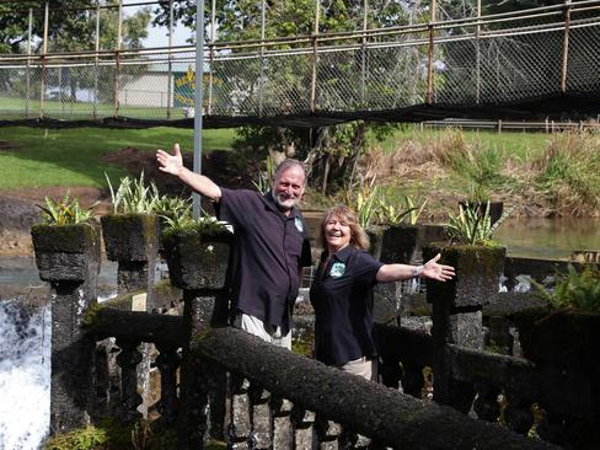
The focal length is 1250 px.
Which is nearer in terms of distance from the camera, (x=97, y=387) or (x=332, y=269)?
(x=332, y=269)

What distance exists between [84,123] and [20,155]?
10940mm

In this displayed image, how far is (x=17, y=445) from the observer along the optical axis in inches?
485

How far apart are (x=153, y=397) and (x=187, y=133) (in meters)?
34.0

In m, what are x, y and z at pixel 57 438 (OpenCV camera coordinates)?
(-1.56, 1.37, 8.02)

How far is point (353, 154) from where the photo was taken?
32842mm

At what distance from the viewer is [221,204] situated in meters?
6.97

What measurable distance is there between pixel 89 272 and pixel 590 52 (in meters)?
11.5

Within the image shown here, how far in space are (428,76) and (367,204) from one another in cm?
1102

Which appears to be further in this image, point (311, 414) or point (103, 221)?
point (103, 221)

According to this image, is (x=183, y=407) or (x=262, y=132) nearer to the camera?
(x=183, y=407)

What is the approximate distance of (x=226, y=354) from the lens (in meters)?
6.56

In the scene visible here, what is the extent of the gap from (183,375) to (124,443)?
0.92 metres

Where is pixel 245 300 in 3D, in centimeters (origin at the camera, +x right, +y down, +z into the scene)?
(-31, 42, 697)

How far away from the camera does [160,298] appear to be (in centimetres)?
1064

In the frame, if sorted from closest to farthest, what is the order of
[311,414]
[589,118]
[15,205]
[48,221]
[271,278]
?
[311,414] < [271,278] < [48,221] < [15,205] < [589,118]

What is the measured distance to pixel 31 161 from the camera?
1365 inches

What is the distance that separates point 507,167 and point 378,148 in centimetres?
368

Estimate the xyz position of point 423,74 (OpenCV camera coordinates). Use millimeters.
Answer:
(2072, -2525, 20935)

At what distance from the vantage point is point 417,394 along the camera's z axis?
712cm

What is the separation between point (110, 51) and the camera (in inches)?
1029

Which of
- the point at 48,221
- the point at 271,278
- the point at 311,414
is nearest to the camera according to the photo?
the point at 311,414

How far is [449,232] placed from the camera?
287 inches
